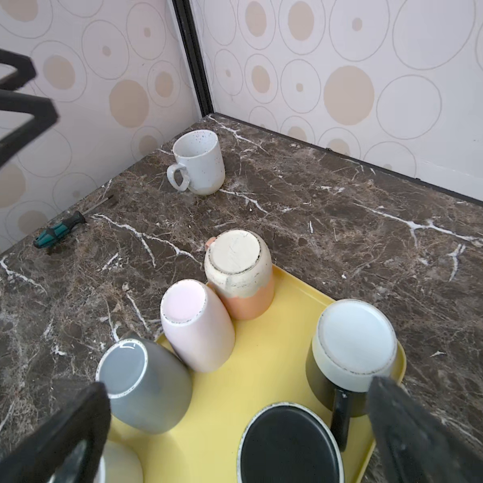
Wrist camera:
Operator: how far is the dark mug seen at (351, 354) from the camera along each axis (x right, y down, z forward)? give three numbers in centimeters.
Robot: (9.8, 9.6, 23.7)
